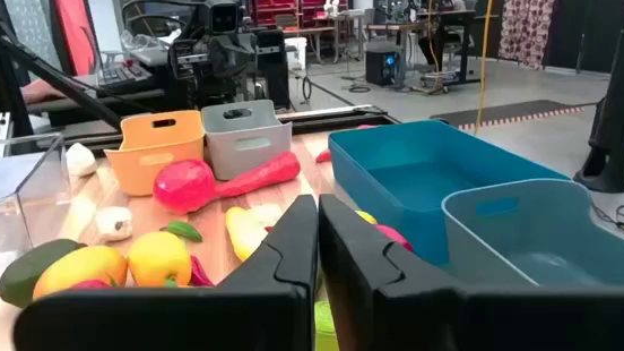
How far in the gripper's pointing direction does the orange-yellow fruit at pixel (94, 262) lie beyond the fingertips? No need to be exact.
0.15 m
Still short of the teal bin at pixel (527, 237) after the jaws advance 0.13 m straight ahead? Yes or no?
yes
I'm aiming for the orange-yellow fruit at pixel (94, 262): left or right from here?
left
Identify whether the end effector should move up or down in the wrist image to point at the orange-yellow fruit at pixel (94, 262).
down
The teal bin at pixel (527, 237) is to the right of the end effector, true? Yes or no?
yes
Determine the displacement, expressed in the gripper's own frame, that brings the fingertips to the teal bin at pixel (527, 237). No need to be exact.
right 0.23 m, down 0.15 m and forward 0.21 m
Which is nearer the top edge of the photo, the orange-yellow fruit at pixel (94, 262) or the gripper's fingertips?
the gripper's fingertips
